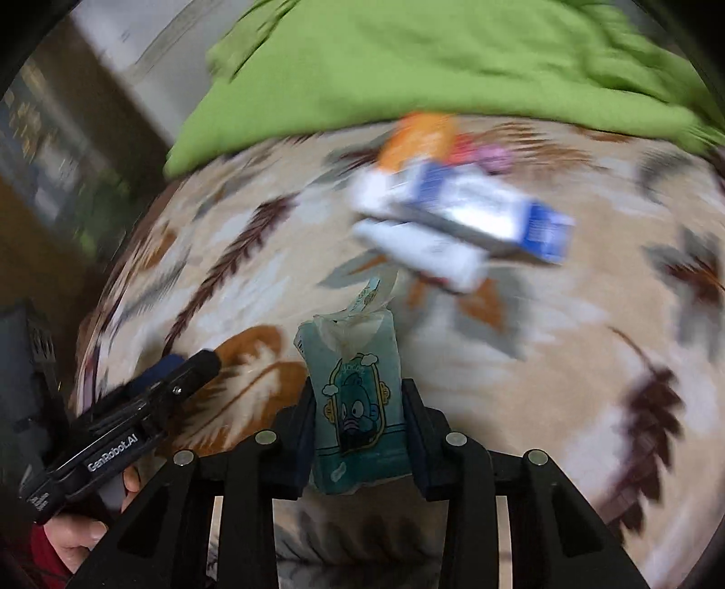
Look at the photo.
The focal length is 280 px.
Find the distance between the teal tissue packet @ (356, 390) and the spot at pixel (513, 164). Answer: about 24.9 cm
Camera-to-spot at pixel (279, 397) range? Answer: about 17.0 cm
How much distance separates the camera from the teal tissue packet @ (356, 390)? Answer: about 9.9 cm
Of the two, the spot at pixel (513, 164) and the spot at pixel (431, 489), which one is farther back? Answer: the spot at pixel (513, 164)
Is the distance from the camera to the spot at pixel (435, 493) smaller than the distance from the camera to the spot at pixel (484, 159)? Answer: yes
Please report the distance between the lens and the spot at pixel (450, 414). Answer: about 13.2 cm
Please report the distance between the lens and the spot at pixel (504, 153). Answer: about 19.8 cm
